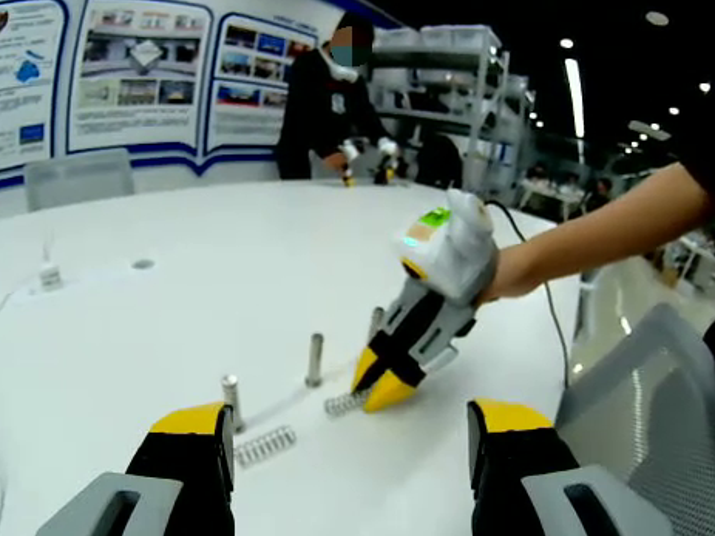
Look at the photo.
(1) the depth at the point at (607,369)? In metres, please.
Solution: 0.283
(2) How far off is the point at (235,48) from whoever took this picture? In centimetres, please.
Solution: 188.6
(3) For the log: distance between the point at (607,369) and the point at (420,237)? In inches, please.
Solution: 11.1
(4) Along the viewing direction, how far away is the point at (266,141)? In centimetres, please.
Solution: 247.0
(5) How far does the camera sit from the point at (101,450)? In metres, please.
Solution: 0.171
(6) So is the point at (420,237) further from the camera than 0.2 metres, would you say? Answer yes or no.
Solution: Yes.
